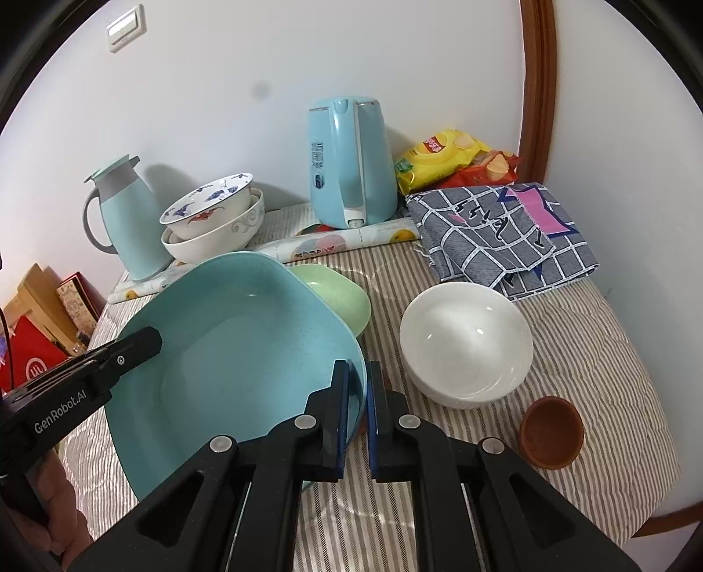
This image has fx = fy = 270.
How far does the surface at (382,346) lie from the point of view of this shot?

28.5 centimetres.

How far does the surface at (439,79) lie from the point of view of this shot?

37.4 centimetres.

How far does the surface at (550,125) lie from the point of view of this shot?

38.4 centimetres.

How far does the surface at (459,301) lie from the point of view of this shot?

25.4 centimetres.

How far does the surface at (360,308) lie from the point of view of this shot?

29.1 centimetres.

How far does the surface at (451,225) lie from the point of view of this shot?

30.9 centimetres.

